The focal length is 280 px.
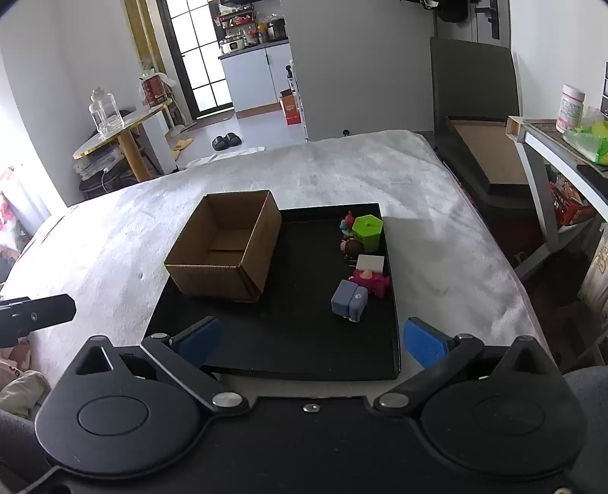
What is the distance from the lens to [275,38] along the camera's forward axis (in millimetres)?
2323

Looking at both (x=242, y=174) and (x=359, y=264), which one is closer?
(x=359, y=264)

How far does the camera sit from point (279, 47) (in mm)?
2242

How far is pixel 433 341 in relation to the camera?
96 mm

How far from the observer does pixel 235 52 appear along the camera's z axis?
87.18 inches

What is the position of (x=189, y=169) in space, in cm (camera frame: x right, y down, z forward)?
(-45.4, -29.7, 94.7)

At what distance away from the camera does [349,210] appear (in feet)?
1.848

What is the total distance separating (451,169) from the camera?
74.3cm

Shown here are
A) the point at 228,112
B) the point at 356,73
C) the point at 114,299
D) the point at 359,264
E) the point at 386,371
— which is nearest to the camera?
the point at 386,371

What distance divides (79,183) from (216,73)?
221.0cm

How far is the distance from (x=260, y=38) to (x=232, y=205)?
9.231ft

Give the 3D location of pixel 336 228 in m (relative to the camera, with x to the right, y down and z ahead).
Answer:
(0.049, -0.041, 0.562)

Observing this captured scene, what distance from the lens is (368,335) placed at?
390mm

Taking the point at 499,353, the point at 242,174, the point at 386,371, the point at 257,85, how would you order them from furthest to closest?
the point at 257,85 > the point at 242,174 > the point at 386,371 > the point at 499,353

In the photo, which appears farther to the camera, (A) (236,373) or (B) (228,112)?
(B) (228,112)

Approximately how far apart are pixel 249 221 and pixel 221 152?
1837mm

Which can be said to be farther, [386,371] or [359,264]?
[359,264]

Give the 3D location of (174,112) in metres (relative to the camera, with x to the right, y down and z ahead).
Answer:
(-1.711, -1.701, 2.907)

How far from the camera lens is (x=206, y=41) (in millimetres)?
2459

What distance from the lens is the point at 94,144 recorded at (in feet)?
2.784

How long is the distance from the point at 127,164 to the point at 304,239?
1546 mm

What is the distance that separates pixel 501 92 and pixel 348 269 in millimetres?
944

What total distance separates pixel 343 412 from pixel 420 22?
1924 mm
